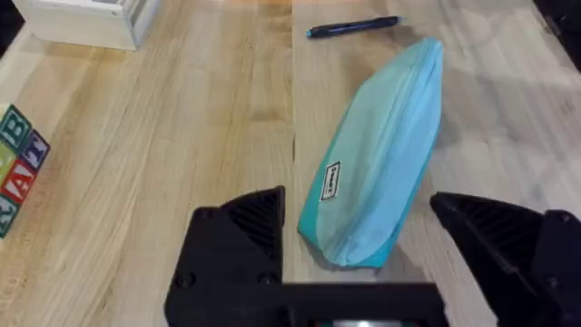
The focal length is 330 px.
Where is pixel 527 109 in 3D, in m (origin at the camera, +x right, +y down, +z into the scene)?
(0.281, -0.067, 0.388)

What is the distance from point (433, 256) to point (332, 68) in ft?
0.772

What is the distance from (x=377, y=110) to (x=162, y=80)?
0.779 feet

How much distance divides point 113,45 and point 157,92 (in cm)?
8.8

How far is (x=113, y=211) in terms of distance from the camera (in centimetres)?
28.2

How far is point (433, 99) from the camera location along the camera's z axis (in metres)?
0.273

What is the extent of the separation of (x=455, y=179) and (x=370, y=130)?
13.9 centimetres

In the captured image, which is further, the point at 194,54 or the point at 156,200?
the point at 194,54

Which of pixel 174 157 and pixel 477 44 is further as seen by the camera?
pixel 477 44

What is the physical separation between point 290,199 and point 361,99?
111mm

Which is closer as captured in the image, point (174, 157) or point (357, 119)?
point (357, 119)

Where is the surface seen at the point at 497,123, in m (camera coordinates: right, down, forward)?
(0.235, -0.048, 0.372)

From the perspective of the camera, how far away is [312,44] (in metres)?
0.416

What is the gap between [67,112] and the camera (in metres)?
0.332

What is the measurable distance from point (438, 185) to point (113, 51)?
0.384 metres

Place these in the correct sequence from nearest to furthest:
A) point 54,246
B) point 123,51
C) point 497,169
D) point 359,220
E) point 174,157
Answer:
point 359,220
point 54,246
point 174,157
point 497,169
point 123,51

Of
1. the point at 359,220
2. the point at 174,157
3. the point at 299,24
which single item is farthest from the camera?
the point at 299,24

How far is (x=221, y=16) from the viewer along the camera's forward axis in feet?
1.410

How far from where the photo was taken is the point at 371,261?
0.844ft

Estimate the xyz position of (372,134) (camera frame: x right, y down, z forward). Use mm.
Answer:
(61, -23, 239)

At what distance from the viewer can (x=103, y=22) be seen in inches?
13.91

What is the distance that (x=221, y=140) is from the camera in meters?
0.329

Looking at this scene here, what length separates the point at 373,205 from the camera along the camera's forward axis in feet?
0.737
